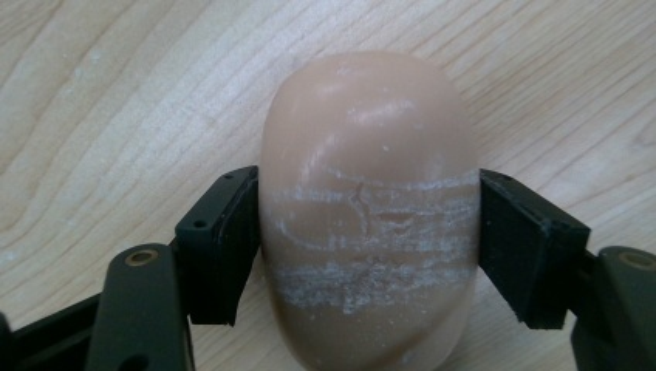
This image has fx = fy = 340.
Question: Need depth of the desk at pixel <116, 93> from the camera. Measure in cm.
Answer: 9.9cm

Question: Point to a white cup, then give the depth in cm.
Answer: I don't see any white cup in this image.

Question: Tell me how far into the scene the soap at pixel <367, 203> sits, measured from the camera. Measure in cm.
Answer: 7.0cm

